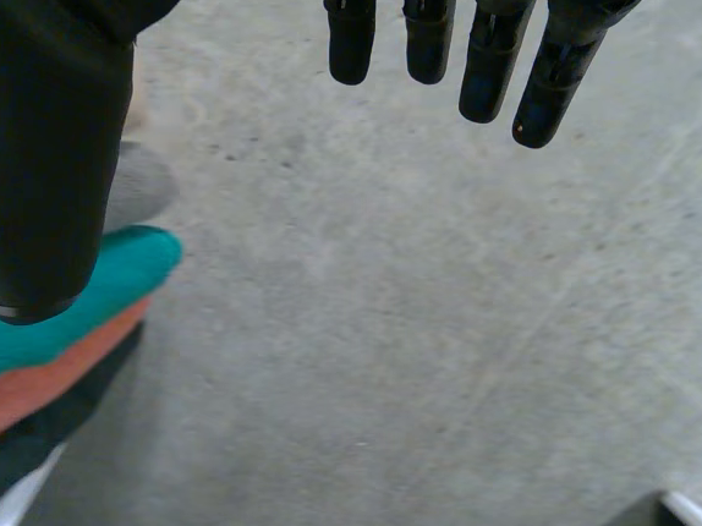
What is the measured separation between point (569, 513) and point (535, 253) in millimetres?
542

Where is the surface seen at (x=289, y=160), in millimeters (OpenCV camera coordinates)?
(-83, -137, 640)

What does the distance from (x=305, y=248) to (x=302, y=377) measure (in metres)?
0.206

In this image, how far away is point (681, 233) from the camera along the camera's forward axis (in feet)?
2.572

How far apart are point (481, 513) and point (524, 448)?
0.498ft

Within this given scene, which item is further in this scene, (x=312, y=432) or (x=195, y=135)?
(x=312, y=432)

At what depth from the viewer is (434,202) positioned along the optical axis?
694 mm

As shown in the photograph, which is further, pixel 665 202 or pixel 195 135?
pixel 665 202

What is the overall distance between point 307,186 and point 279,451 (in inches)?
17.05

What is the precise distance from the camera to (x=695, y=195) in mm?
768

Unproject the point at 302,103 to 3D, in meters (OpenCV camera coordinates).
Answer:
(-0.063, -0.208, 0.621)

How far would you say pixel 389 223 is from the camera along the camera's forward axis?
69.1cm

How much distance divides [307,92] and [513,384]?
22.46 inches

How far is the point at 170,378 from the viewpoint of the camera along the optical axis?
707mm

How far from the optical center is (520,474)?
884 millimetres

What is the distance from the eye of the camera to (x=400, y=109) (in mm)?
646

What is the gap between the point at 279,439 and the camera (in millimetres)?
773

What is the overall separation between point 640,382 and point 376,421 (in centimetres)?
47.5

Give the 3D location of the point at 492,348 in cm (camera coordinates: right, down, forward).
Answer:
(22.6, 13.6, 78.6)

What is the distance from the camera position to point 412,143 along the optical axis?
0.663 metres

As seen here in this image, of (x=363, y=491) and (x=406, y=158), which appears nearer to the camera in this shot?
(x=406, y=158)
